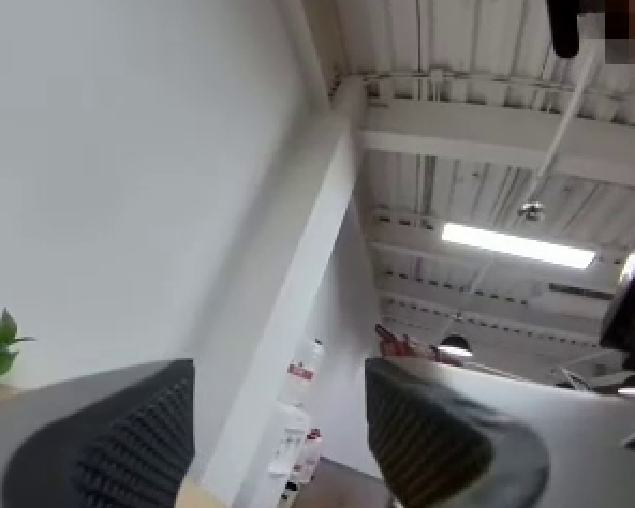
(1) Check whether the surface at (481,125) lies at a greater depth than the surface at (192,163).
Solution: Yep.
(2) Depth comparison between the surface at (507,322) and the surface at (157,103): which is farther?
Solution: The surface at (507,322).
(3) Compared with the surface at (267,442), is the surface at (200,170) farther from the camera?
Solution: Nope.
